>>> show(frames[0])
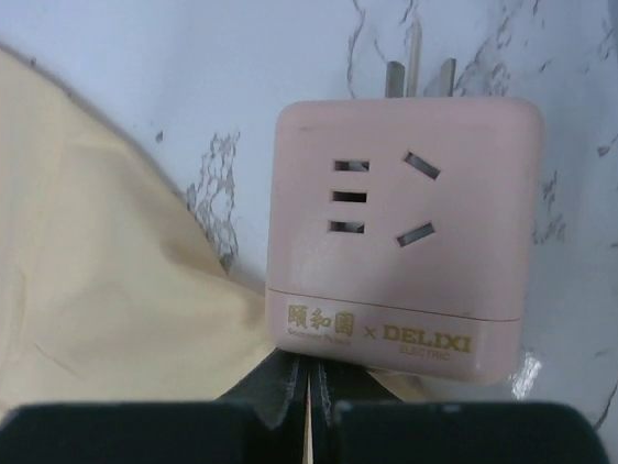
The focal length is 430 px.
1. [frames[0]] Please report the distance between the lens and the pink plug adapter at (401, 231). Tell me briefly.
Around 86 mm.
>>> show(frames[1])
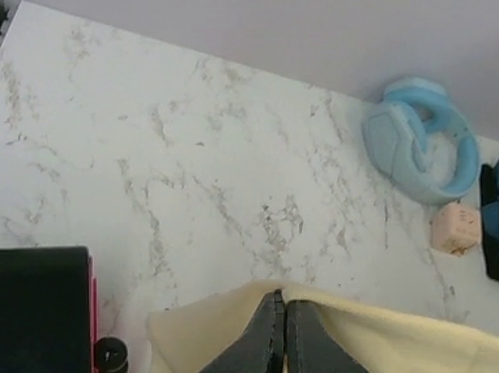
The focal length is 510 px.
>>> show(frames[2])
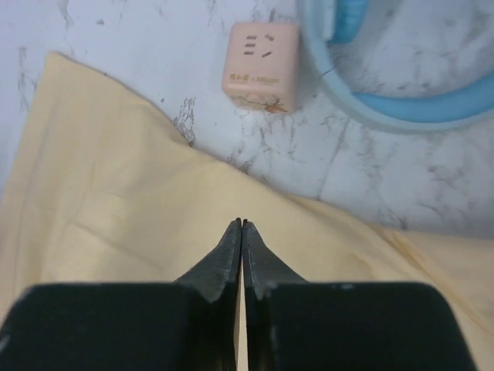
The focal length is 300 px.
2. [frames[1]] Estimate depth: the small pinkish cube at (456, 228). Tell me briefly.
The depth is 749 mm.
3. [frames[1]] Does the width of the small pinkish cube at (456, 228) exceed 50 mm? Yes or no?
yes
